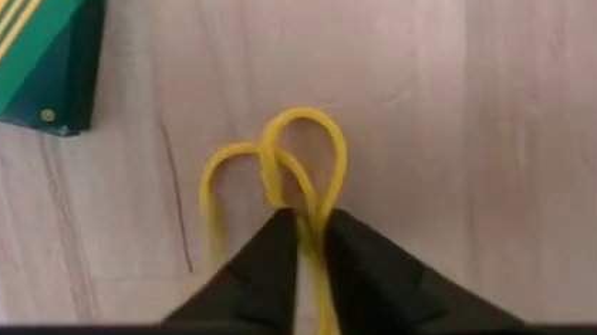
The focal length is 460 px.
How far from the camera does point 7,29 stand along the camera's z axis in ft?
0.282

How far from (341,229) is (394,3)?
0.156 feet

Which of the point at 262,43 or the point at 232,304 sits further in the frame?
the point at 262,43

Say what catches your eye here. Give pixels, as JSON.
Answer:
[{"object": "yellow rubber band", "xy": [296, 161]}]

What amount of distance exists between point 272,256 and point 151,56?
0.167ft

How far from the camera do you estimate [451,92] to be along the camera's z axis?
101mm

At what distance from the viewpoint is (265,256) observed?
79 millimetres

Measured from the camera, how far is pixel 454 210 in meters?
0.108

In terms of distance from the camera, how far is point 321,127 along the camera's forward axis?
0.102 metres

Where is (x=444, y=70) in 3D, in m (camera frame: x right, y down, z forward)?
(0.031, -0.021, 0.099)

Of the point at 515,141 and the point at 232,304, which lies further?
the point at 515,141

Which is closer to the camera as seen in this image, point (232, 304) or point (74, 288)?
point (232, 304)

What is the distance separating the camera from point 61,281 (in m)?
0.112

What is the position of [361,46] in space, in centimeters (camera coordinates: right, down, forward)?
(1.3, -2.6, 9.7)

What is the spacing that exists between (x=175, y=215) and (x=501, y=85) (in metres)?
0.078

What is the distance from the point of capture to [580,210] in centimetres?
10.9

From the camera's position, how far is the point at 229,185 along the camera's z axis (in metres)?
0.106
